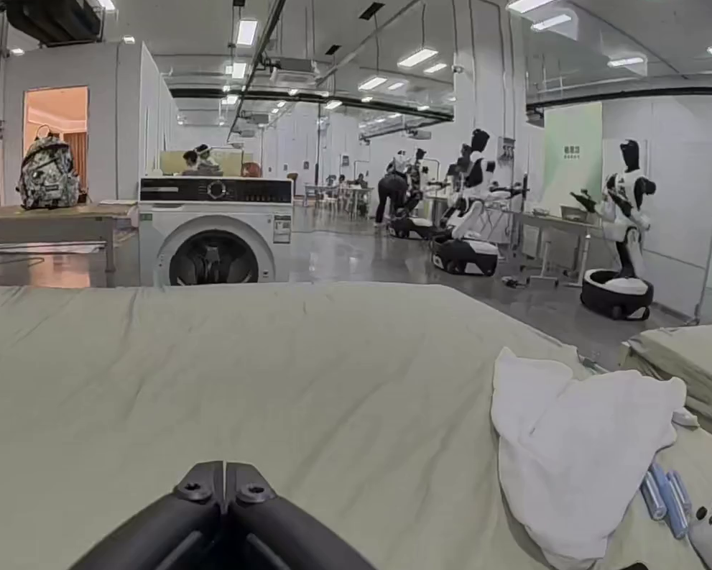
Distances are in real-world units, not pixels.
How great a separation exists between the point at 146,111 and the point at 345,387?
6885 millimetres

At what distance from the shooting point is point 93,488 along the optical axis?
0.28 m

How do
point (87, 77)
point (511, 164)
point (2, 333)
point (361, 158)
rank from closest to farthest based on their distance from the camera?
point (2, 333)
point (87, 77)
point (511, 164)
point (361, 158)

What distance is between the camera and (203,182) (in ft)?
4.55

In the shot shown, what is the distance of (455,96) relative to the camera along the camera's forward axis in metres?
6.78

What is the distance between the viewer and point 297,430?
0.44m

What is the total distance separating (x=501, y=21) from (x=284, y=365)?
304.44 inches

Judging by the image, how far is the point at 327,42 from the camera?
774.7cm

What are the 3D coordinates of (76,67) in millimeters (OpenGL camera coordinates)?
(-4076, 3518, -4698)

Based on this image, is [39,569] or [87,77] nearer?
[39,569]

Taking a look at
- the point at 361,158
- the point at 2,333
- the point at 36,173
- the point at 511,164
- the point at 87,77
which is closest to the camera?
the point at 2,333

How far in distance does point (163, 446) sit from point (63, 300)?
23.55 inches

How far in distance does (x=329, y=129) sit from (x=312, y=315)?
7134 millimetres

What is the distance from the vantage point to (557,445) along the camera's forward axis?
16.77 inches

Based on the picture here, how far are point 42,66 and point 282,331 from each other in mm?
6910

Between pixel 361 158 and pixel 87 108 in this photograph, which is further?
pixel 361 158

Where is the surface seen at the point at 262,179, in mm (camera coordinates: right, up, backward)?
(-337, 399, -1473)

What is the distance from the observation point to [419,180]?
6865 millimetres

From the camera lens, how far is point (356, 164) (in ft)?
24.50

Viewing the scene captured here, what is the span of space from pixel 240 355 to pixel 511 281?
4.03 meters

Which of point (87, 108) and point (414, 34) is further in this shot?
point (414, 34)

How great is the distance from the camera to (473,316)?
948 millimetres

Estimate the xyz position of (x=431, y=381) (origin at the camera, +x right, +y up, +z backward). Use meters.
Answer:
(0.115, -0.138, -0.596)
